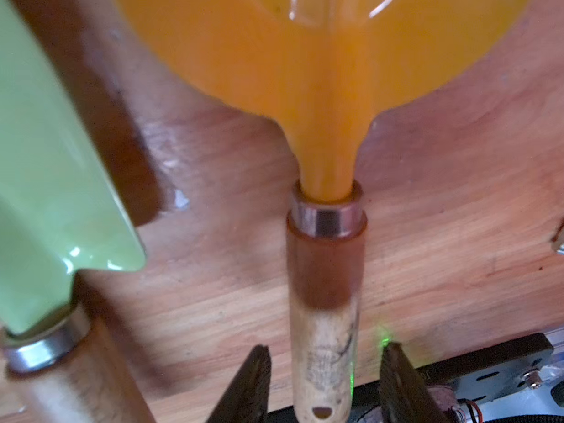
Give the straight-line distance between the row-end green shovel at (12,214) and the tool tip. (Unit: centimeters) Around 9.0 centimeters
